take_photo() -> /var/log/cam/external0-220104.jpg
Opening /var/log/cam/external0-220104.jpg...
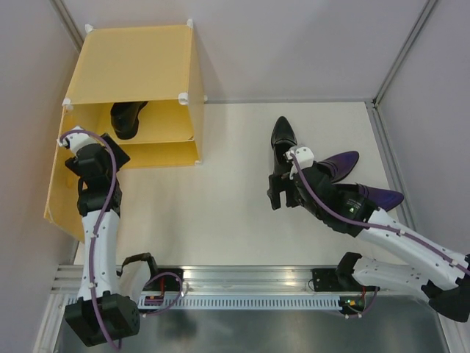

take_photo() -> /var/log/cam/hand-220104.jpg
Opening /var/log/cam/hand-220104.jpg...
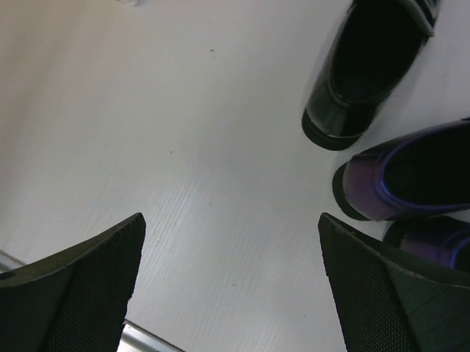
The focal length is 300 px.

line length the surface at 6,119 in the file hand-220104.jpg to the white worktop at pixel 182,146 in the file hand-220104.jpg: 26 centimetres
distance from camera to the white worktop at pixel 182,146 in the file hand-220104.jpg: 37 centimetres
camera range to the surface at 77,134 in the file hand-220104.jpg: 39 centimetres
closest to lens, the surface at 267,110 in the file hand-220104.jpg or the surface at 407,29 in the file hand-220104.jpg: the surface at 407,29 in the file hand-220104.jpg
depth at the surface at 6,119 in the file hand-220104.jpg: 41 centimetres
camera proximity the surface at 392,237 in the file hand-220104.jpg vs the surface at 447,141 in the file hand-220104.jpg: the surface at 447,141 in the file hand-220104.jpg
